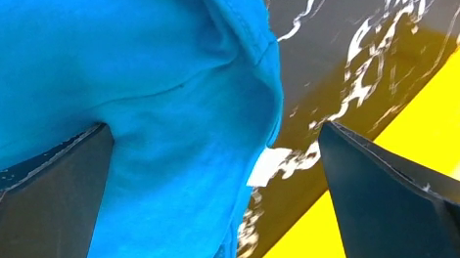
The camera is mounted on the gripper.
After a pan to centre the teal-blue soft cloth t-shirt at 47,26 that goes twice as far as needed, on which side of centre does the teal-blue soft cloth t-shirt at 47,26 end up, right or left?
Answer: right
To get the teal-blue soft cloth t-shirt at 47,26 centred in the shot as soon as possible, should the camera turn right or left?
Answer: left
